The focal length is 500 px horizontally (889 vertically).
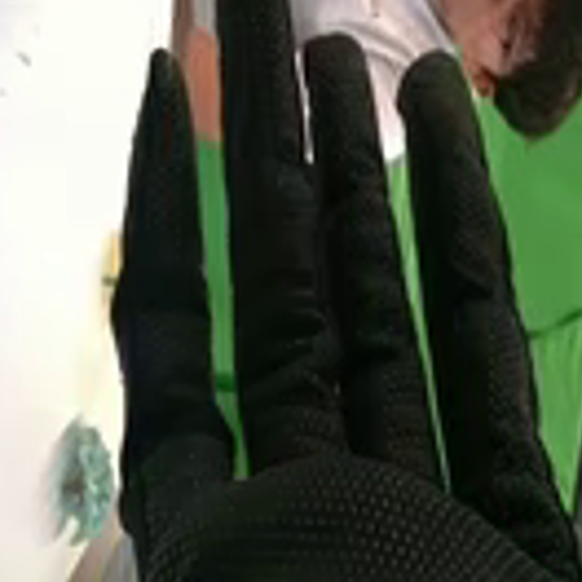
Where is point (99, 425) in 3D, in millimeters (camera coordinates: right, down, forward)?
(-140, 55, 394)

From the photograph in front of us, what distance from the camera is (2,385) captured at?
0.277 metres

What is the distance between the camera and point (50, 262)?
30.9 centimetres

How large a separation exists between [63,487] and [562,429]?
1578mm

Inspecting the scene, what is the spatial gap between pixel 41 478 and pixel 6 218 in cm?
10.3

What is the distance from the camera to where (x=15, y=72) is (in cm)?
26.0

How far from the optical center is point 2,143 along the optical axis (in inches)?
10.08

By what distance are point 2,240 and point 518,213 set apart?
1.498 m

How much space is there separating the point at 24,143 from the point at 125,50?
0.119 meters

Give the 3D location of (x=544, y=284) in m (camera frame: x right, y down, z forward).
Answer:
(0.805, -0.009, 1.498)

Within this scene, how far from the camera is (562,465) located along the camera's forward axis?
1.547m

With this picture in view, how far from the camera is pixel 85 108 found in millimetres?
329

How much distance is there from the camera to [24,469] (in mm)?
306

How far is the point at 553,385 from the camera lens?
60.04 inches
